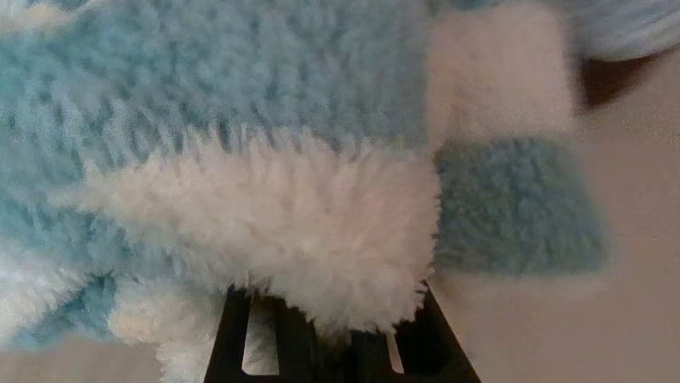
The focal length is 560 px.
**Question:** If you stretched a string from pixel (500, 382) straight to pixel (615, 171), how long would it be, in inches?
**Answer:** 4.5

**Question:** Pixel (500, 382) and pixel (615, 171): how much farther off is the second one, in inches?
**Answer:** 2.3

**Question:** Work out how far pixel (633, 376) is from the camera's viewpoint. Give it in inches.
**Answer:** 8.2

